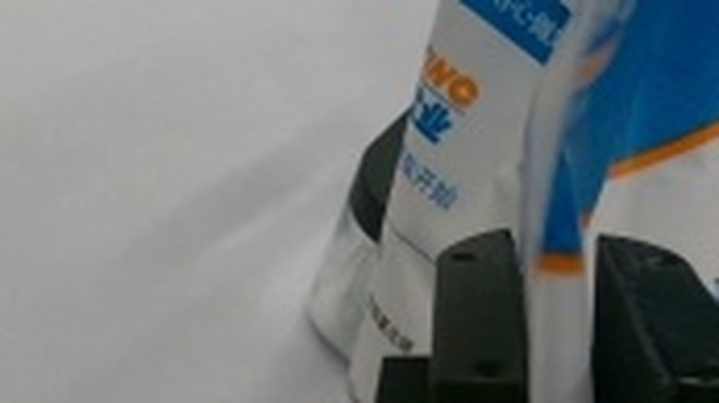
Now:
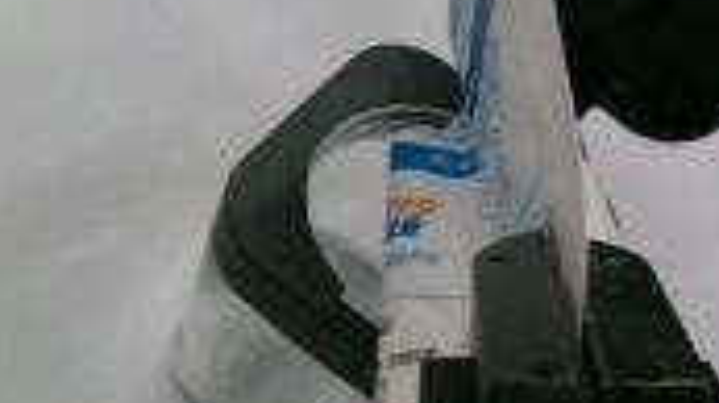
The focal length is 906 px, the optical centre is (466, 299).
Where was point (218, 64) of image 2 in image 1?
[330, 105]
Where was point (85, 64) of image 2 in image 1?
[235, 106]
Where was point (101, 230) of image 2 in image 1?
[253, 221]
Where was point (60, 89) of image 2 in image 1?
[218, 123]
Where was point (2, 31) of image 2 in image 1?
[176, 84]
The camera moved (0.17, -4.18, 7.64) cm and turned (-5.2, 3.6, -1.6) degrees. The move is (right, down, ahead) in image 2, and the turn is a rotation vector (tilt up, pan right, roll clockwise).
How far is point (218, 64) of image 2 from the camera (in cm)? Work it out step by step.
Same point in image 1: (330, 105)
Lens distortion: small
Corrected for the turn = (330, 105) rotated by (5.2, -3.6, 1.6) degrees = (274, 10)
Disparity in x = 274 − 218 = 56 px
Pixels from centre = 274 − 466 = -192 px
Depth = (focal length × move right − pixels from centre × move ahead) / disparity = (906 × 0.17 − (-192) × 7.64) / 56 = (154.02 − (-1466.88)) / 56 = 1620.9 / 56 = 28.9 cm
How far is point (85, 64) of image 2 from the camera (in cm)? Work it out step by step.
Same point in image 1: (235, 106)
Lens distortion: small
Corrected for the turn = (235, 106) rotated by (5.2, -3.6, 1.6) degrees = (174, 6)
Disparity in x = 174 − 85 = 89 px
Pixels from centre = 174 − 466 = -292 px
Depth = (focal length × move right − pixels from centre × move ahead) / disparity = (906 × 0.17 − (-292) × 7.64) / 89 = (154.02 − (-2230.88)) / 89 = 2384.9 / 89 = 26.8 cm
